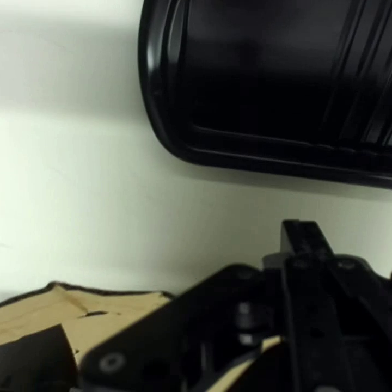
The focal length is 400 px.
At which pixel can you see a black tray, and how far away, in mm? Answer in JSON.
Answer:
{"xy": [348, 92], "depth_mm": 276}

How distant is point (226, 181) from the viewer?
1.071 feet

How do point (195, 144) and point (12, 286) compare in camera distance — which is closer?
point (195, 144)

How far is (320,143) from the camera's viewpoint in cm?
29.9

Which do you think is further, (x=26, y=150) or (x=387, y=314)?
(x=26, y=150)

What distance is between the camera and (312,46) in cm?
26.0

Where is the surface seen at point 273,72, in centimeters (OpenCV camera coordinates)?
(5.3, -8.5, 27.1)

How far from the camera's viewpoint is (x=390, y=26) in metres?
0.249

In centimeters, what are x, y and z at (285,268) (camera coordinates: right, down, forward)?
(2.8, 2.3, 12.4)

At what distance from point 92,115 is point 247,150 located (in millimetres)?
116

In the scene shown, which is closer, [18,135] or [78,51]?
[78,51]

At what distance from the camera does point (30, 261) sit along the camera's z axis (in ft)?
1.282

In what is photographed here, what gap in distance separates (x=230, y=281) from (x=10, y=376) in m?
0.318

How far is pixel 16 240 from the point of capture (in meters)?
0.375

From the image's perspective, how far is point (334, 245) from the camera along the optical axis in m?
0.364

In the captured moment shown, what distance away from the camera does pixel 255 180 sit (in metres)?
0.324

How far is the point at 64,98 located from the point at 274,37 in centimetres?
15.1

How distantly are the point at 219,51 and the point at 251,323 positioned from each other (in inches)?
7.77
